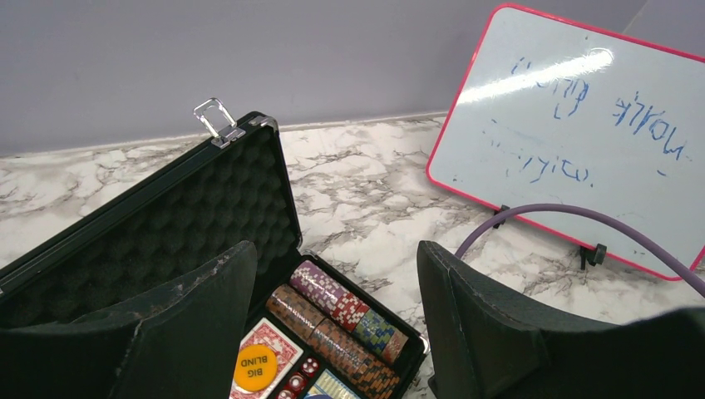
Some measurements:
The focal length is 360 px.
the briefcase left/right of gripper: left
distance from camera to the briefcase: 0.342 m
